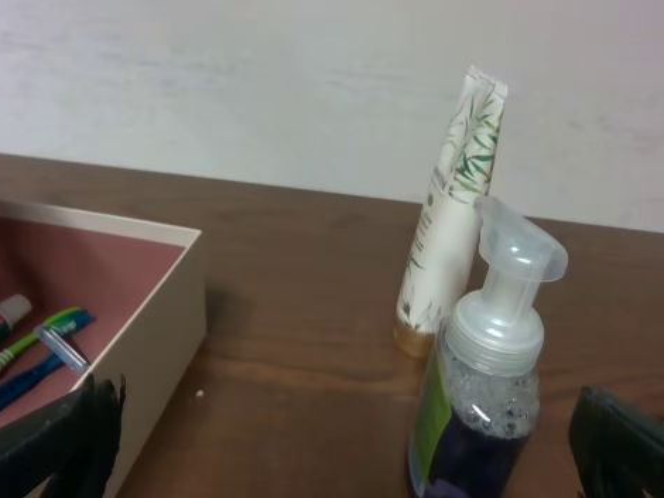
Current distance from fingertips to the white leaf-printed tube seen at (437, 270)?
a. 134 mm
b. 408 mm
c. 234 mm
c.

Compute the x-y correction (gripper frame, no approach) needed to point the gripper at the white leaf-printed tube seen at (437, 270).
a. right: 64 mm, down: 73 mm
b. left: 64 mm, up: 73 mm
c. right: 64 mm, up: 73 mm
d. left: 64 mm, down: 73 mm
a.

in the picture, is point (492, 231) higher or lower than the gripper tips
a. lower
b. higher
b.

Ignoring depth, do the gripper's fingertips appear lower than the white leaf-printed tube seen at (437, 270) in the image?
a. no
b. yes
b.

